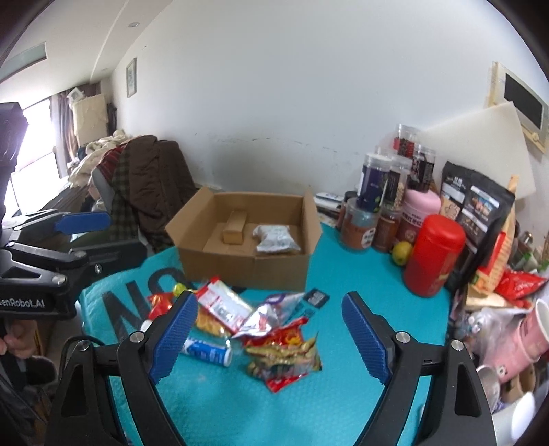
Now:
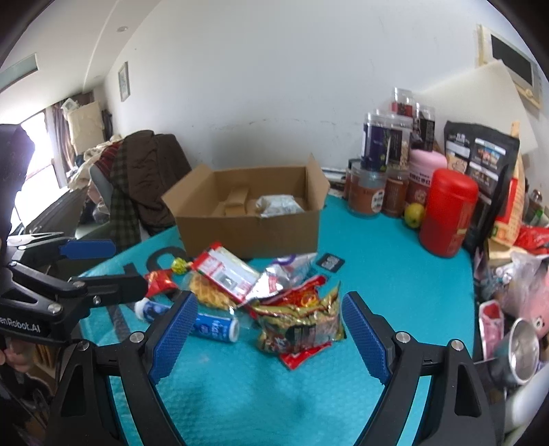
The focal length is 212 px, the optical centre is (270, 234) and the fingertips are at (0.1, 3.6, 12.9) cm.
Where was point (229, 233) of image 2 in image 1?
[226, 266]
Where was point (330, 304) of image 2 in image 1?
[308, 349]
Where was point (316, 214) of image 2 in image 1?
[307, 258]
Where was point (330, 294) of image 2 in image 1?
[308, 342]
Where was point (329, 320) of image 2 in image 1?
[306, 362]
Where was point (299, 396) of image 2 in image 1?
[278, 414]
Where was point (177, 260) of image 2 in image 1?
[177, 286]
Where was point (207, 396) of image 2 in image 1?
[204, 409]
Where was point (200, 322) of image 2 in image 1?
[199, 348]
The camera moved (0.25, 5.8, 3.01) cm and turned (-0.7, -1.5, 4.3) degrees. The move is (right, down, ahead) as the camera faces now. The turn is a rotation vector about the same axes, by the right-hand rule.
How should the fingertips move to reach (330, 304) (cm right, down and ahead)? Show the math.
Same point in image 1: (308, 349)
Lens distortion: too large to triangulate
Depth ≈ 17.4 cm
Right of the camera ≈ 5.3 cm
Down from the camera ≈ 6.2 cm
Offset = (right, down, depth) - fingertips = (5.3, 6.2, 17.4) - (0.1, 3.6, 12.9) = (5.2, 2.6, 4.5) cm
Would the fingertips close on that exact spot? no
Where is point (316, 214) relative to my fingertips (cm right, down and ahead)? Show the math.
Same point in image 1: (307, 258)
Lens distortion: small
Without the rotation = (307, 258) rotated by (0.7, 1.5, -4.3) degrees = (314, 252)
Parallax in y = 252 - 214 = 38 px
Pixels from centre = 252 - 234 = 18 px
Depth = (focal length × move down - pixels from centre × move ahead) / parallax = (212 × 5.8 - 18 × 3.01) / 38 = (1229.6 - 54.18) / 38 = 1175.42 / 38 = 30.9 cm
Right of the camera ≈ 6.9 cm
Down from the camera ≈ -2.9 cm
Offset = (right, down, depth) - fingertips = (6.9, -2.9, 30.9) - (0.1, 3.6, 12.9) = (6.8, -6.5, 18.0) cm
Would the fingertips close on that exact spot? no
